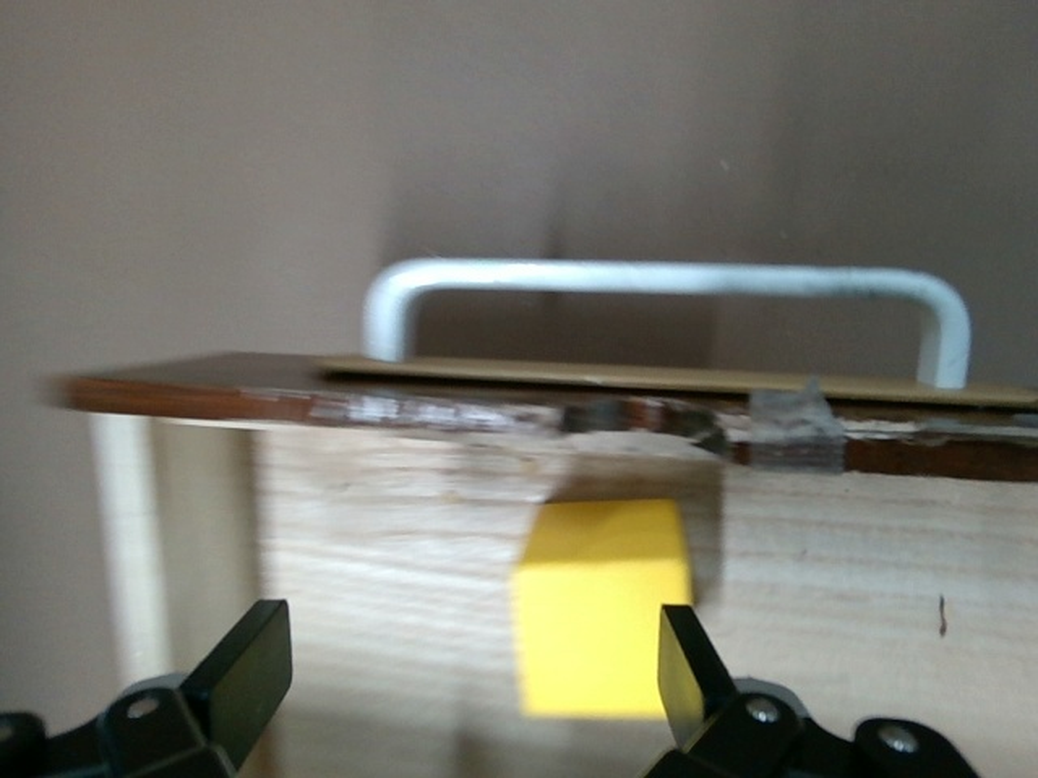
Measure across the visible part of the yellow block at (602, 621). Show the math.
Actual size ≈ 6.6 cm
Edges: (602, 503), (602, 717)
Size in pixels = 717 − 503 = 214 px
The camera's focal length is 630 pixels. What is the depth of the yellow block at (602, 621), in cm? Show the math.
Distance from the camera = focal length × actual size / size in pixels = 630 × 6.6 / 214 = 19.4 cm
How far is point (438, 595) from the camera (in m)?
0.242
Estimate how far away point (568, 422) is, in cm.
15.4
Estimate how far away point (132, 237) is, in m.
0.366
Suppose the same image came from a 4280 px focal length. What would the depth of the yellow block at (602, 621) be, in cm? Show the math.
Distance from the camera = focal length × actual size / size in pixels = 4280 × 6.6 / 214 = 132.0 cm
